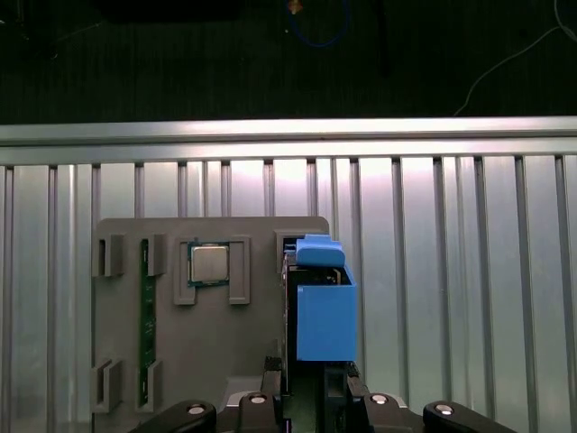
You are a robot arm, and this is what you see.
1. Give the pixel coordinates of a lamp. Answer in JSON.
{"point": null}
2. Point to a processor chip. Answer in JSON.
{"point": [208, 263]}
3. In this picture, how far from the camera is the point at x=452, y=291, in m? Answer in JSON.
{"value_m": 0.329}
4. Estimate depth: the green memory stick. Answer in m. Answer in JSON.
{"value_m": 0.293}
